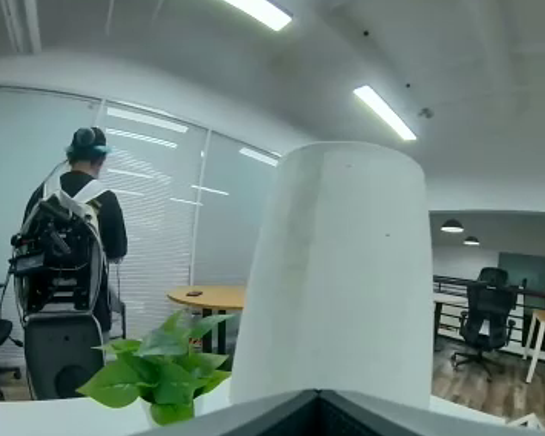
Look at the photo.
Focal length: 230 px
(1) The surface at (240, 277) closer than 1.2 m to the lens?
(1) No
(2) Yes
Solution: 1
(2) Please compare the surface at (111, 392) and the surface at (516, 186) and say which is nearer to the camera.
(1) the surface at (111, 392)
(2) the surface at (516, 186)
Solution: 1
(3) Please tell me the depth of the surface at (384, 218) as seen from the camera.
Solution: 0.1 m
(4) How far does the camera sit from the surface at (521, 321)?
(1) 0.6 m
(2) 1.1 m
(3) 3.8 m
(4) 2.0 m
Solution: 4
